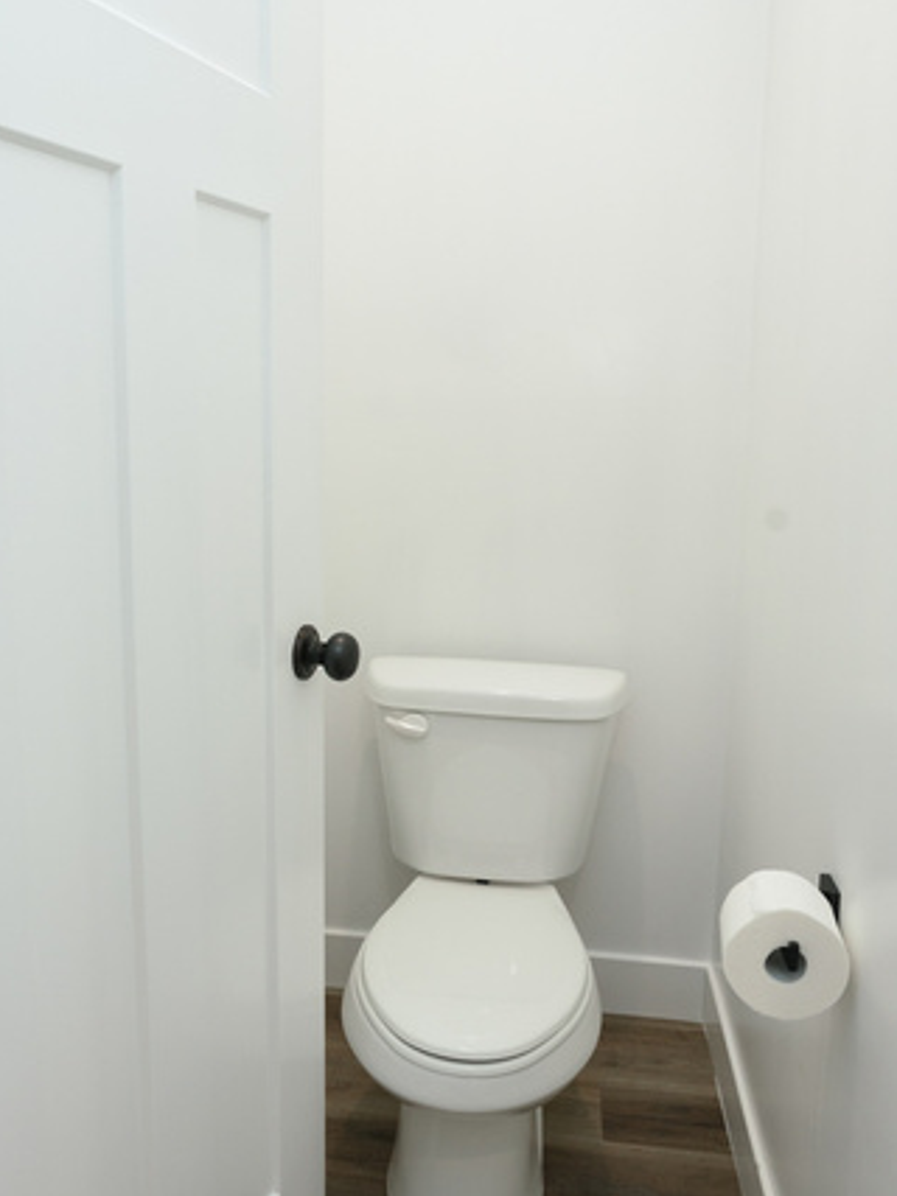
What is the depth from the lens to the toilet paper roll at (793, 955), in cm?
135.4
